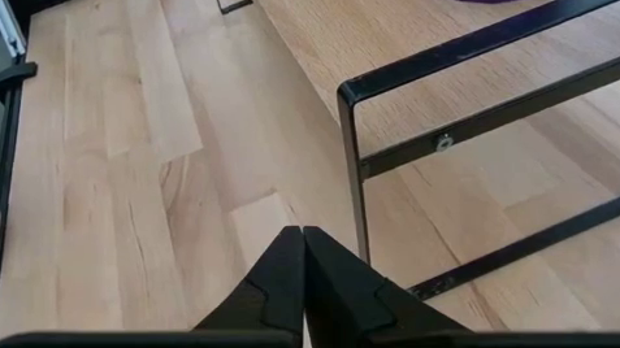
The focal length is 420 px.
| camera depth of pixel column 261, row 61 | 0.451 m |
| straight-line distance pixel column 252, row 295 to pixel column 333, row 223 | 0.254 m |
| distance between pixel column 497, row 172 and pixel column 607, row 159 | 0.075 m |
| pixel column 333, row 223 distance from lens | 0.320 m |
| depth reading for pixel column 497, row 172 | 0.327 m |
| farther from camera (pixel column 607, row 159 vs pixel column 252, row 295) | pixel column 607, row 159 |
| nearer the camera, pixel column 495, row 66 or pixel column 346, row 96 | pixel column 346, row 96 |
